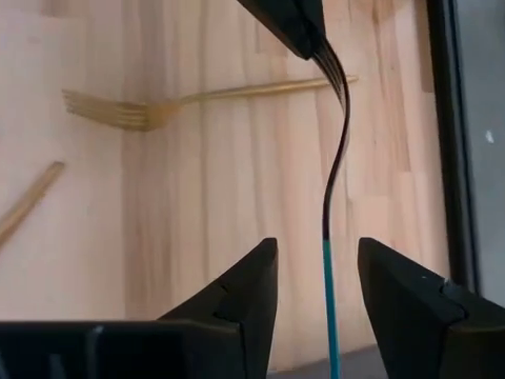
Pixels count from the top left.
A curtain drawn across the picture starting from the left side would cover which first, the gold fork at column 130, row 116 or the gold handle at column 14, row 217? the gold handle
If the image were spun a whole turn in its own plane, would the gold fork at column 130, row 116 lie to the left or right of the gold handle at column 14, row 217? right
